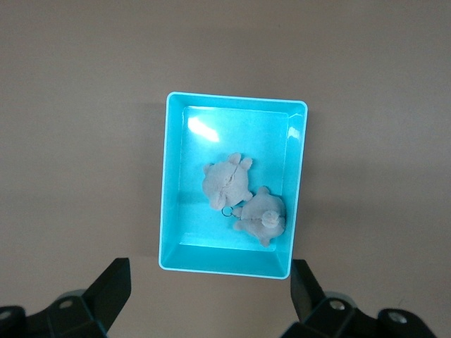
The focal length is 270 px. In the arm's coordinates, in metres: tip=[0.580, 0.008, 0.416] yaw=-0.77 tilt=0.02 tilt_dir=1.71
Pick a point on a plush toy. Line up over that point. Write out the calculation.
Plush toy: pixel (224, 184)
Spot straight below the gripper: (226, 190)
Error right in the image ≈ -0.003 m
Error up in the image ≈ 0.011 m
Image right, in the arm's axes = (cos(yaw), sin(yaw)) = (cos(-0.77), sin(-0.77)) = (0.718, -0.696)
Image up, in the arm's axes = (-sin(yaw), cos(yaw)) = (0.696, 0.718)
Move = error right × image right + error up × image up = -0.003 × (0.718, -0.696) + 0.011 × (0.696, 0.718) = (0.006, 0.010) m
Goal = tip + move = (0.580, 0.008) + (0.006, 0.010) = (0.586, 0.018) m
Distance to move = √(0.006² + 0.010²) = 0.012 m
Already lined up (within 0.02 m)? 0.012 < 0.02, so yes
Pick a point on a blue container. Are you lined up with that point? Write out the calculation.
Blue container: pixel (208, 127)
Spot straight below the gripper: (226, 190)
Error right in the image ≈ -0.035 m
Error up in the image ≈ 0.126 m
Image right, in the arm's axes = (cos(yaw), sin(yaw)) = (cos(-0.77), sin(-0.77)) = (0.718, -0.696)
Image up, in the arm's axes = (-sin(yaw), cos(yaw)) = (0.696, 0.718)
Move = error right × image right + error up × image up = -0.035 × (0.718, -0.696) + 0.126 × (0.696, 0.718) = (0.063, 0.115) m
Goal = tip + move = (0.580, 0.008) + (0.063, 0.115) = (0.643, 0.123) m
Distance to move = √(0.063² + 0.115²) = 0.131 m
Lined up (within 0.02 m)? 0.131 ≥ 0.02, so no
